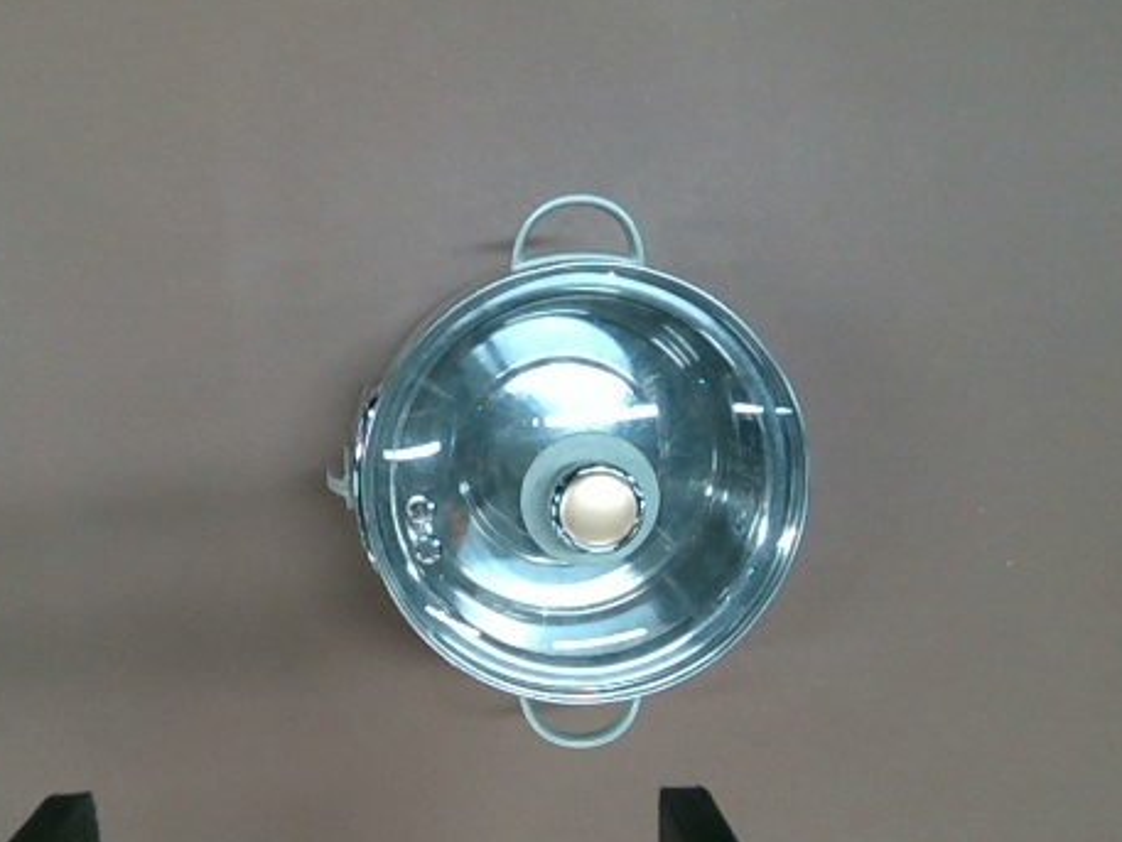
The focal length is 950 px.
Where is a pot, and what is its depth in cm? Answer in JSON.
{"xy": [583, 504], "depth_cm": 46.4}
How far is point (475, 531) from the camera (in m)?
0.59
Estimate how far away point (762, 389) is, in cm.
51.7
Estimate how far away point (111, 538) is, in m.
0.65
